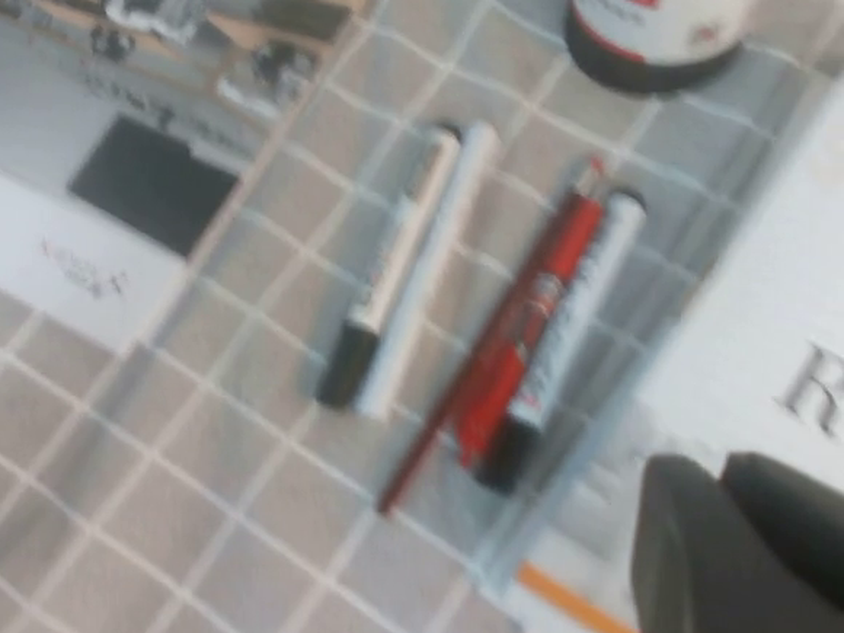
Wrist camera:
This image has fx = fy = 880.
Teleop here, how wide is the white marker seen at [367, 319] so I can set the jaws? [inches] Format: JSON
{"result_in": 0.6}
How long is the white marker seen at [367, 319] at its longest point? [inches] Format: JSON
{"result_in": 5.4}
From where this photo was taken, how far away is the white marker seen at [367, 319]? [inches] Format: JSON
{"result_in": 14.9}
